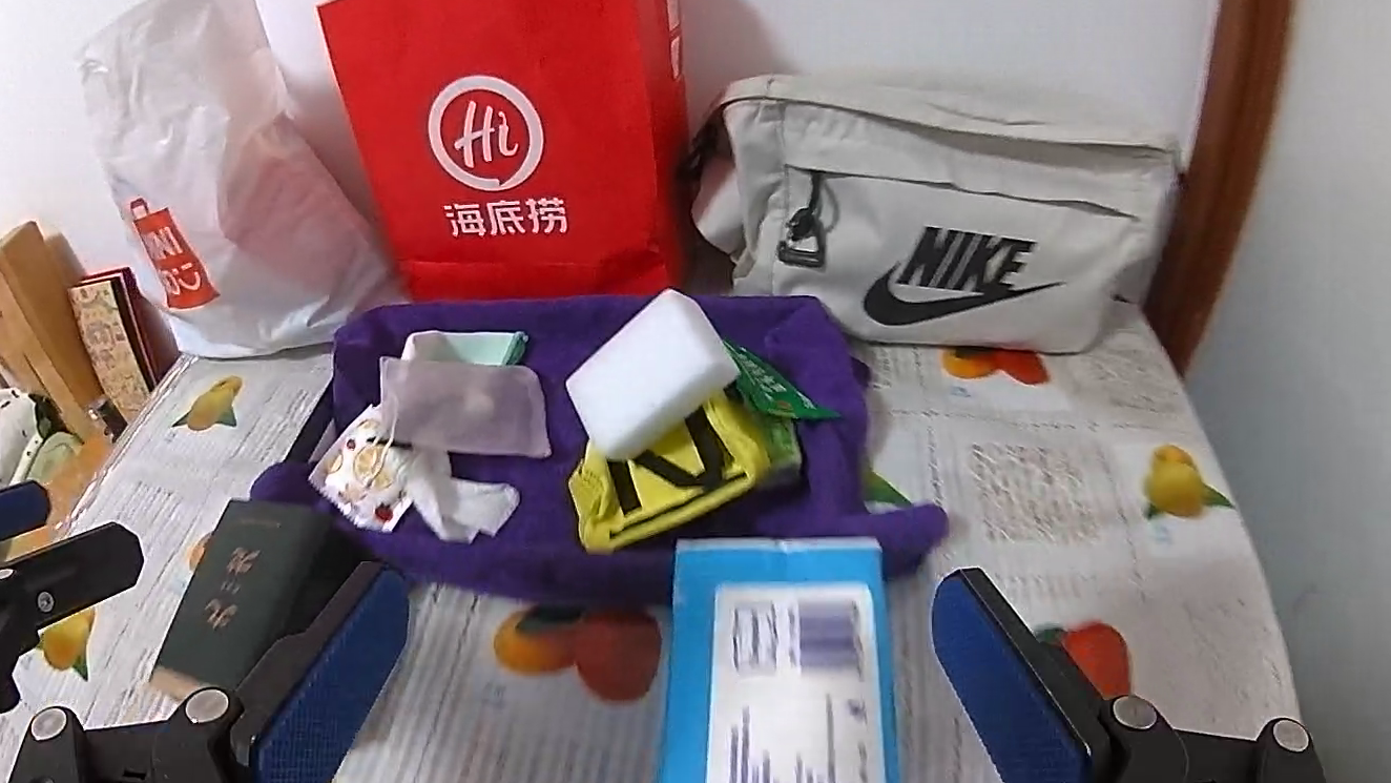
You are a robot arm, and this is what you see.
**Any idea how wide the white sponge block at column 666, row 358 is in cm?**
5.6

**How long is the white sponge block at column 666, row 358 from one end to the other in cm?**
8.5

**Camera-to-purple cloth tray at column 538, row 562 range in cm?**
29.9

**Estimate, in the real 3D scene, the distance from the grey Nike bag at column 934, row 215 to the purple cloth tray at column 538, row 562. Answer in cm.**
31.3

